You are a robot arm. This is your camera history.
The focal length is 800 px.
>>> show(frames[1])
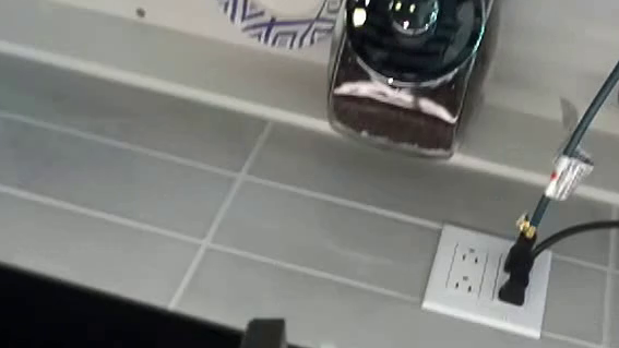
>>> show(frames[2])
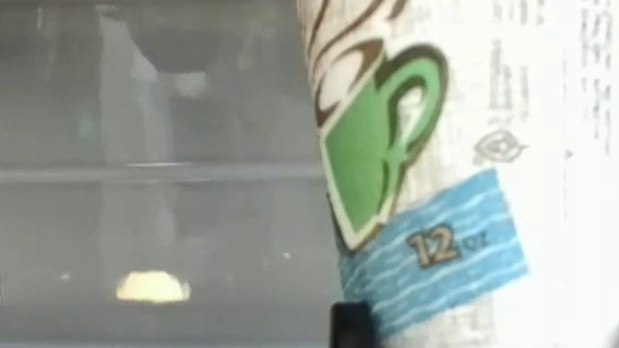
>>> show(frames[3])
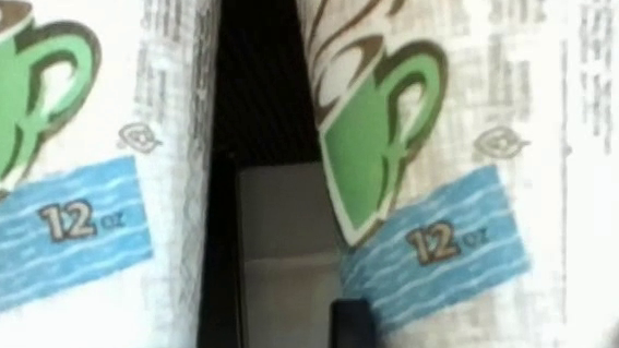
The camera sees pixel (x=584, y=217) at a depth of 0.149 metres.
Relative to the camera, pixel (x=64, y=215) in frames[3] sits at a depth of 0.148 metres.
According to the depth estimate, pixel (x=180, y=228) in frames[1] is 0.803 metres from the camera.
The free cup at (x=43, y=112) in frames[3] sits 0.149 metres from the camera.
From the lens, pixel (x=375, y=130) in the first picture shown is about 0.813 metres away.
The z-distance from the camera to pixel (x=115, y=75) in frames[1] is 0.932 metres.
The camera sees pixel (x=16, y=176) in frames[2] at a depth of 0.479 metres.
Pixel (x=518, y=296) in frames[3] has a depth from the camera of 0.145 metres.
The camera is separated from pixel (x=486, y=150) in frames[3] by 0.149 metres.
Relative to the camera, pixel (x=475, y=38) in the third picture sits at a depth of 0.150 metres.
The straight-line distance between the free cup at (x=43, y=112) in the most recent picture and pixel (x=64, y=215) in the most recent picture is 0.019 metres.
